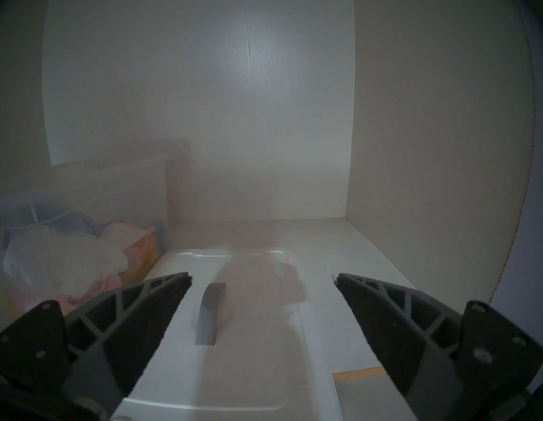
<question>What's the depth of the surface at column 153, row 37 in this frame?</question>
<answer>around 54.1 centimeters</answer>
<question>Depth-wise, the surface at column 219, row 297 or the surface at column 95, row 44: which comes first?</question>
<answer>the surface at column 219, row 297</answer>
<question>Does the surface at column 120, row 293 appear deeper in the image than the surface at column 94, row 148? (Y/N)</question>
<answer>N</answer>
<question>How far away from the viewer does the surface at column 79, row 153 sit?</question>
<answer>around 62.6 centimeters</answer>
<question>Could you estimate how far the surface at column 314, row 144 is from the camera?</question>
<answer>around 67.3 centimeters</answer>
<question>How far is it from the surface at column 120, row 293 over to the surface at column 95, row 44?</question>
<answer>around 82.1 centimeters</answer>
